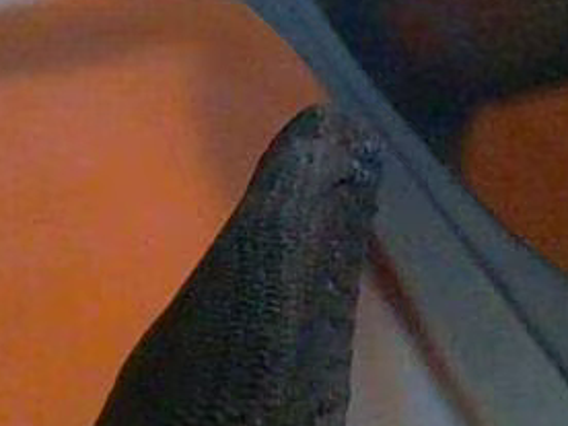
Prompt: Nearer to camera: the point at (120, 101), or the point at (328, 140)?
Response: point at (328, 140)

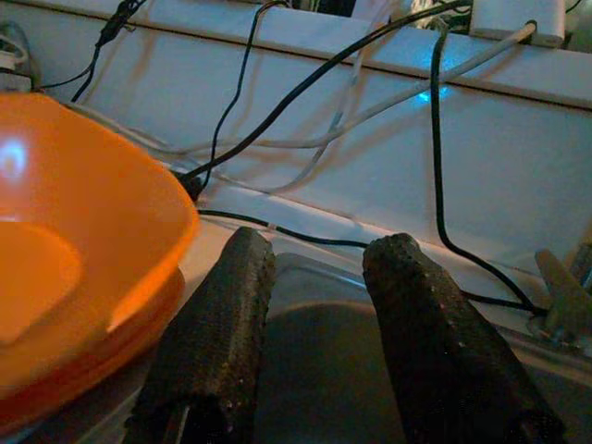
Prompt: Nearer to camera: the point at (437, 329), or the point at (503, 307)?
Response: point at (437, 329)

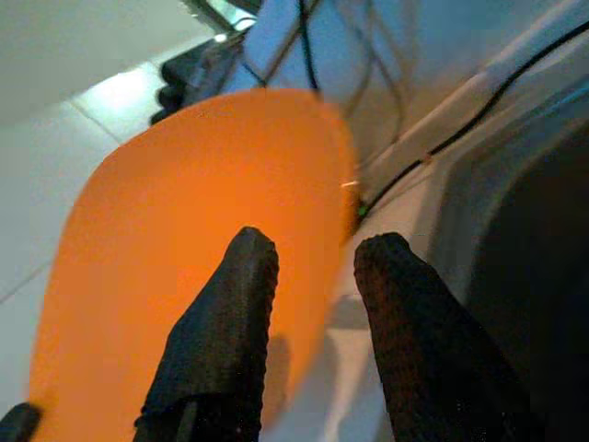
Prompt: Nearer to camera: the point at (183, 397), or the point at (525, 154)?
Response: point at (183, 397)

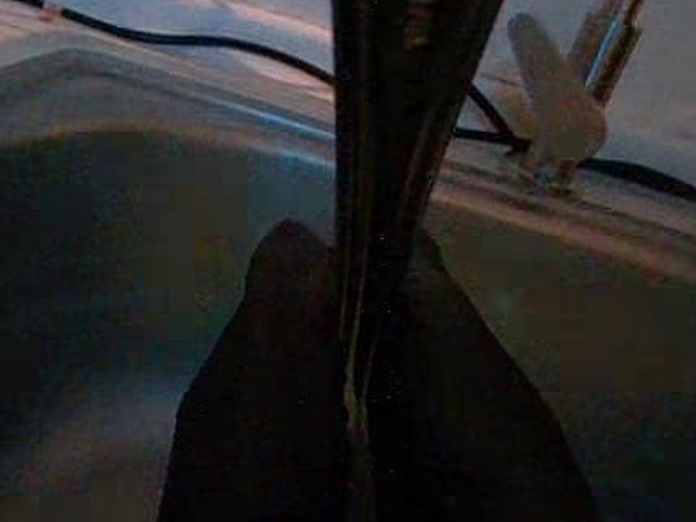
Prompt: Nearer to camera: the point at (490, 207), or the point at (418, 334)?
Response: point at (418, 334)

